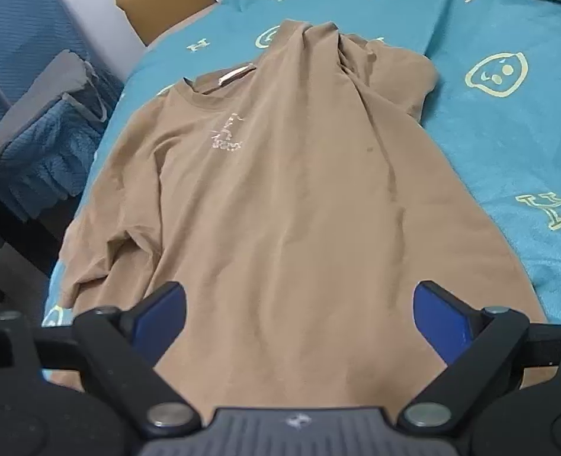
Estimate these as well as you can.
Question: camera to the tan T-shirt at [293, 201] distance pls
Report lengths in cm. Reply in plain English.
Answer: The z-distance from the camera to the tan T-shirt at [293, 201] is 35.4 centimeters.

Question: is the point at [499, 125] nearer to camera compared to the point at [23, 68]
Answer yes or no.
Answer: Yes.

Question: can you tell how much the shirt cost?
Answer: no, the photo doesn't show what the shirt cost.

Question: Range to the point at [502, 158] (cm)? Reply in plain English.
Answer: The camera sees the point at [502, 158] at a depth of 32.7 centimeters.

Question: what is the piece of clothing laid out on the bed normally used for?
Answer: it's a top that's worn to cover the upper body.

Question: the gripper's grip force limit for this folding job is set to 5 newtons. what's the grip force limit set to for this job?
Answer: 5 newtons

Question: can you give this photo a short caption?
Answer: gripper over a tan shirt on a blue bedsheet

